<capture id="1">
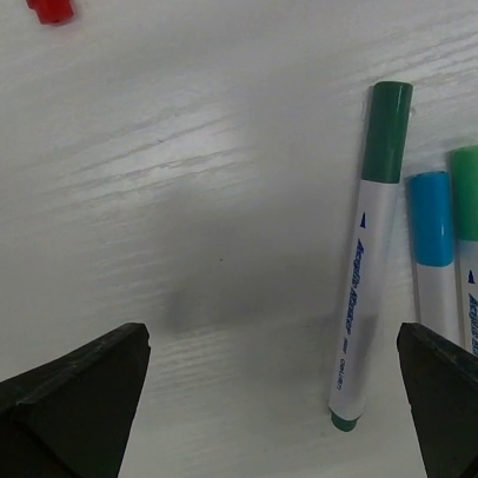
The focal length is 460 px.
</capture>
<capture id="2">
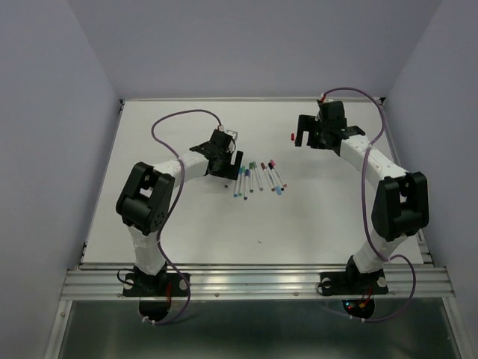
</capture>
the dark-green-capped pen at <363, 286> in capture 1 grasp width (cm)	1.3
